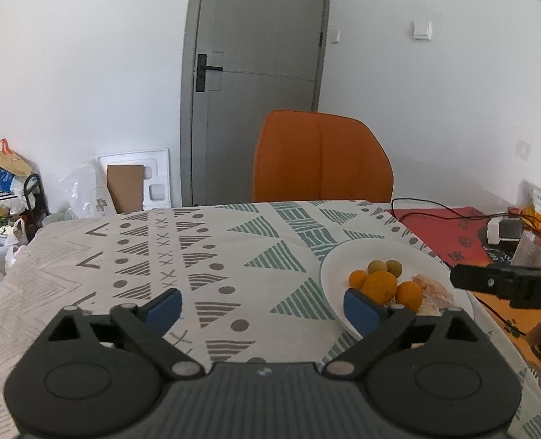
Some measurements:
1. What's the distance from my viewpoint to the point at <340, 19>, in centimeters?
122.2 centimeters.
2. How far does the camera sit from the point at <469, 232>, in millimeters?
518 millimeters.
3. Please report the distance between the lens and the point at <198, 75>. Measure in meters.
1.320 meters.
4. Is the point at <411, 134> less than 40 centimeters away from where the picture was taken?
No.
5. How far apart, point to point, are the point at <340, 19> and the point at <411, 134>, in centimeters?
91.2 centimeters.
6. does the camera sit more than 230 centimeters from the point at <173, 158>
No.
